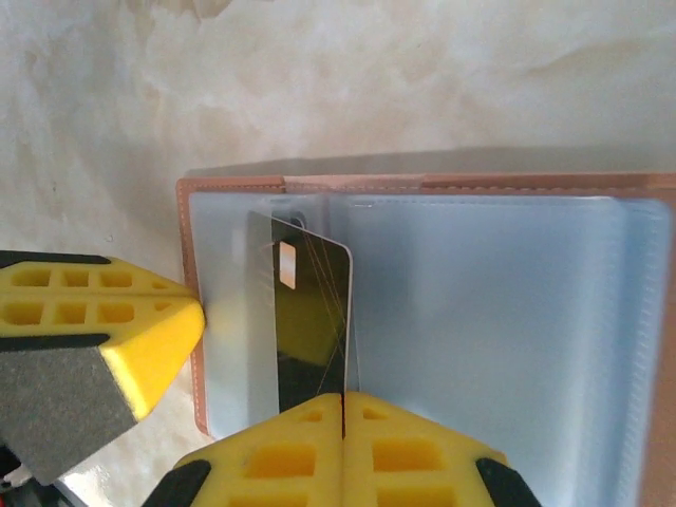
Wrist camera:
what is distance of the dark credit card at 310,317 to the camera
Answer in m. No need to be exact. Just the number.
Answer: 0.12
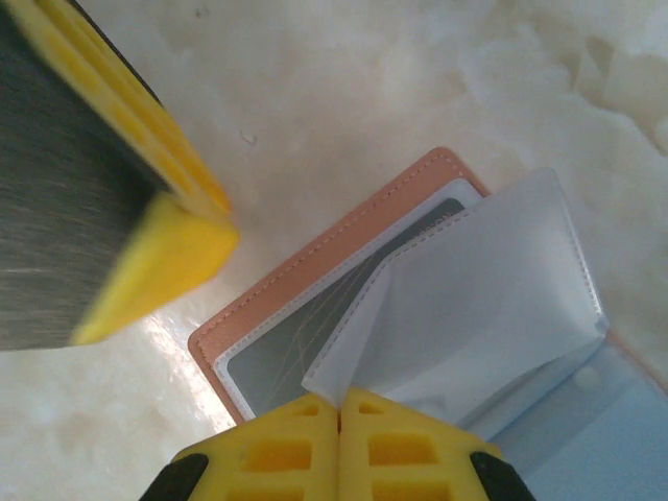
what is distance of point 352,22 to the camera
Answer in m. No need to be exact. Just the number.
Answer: 0.15
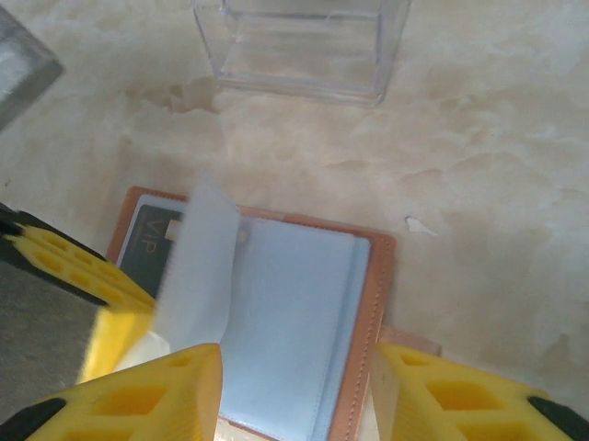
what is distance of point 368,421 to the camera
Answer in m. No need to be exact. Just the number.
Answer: 0.16
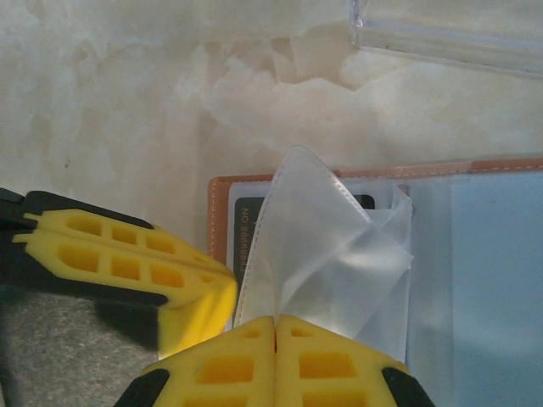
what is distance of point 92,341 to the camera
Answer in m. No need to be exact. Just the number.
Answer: 0.08
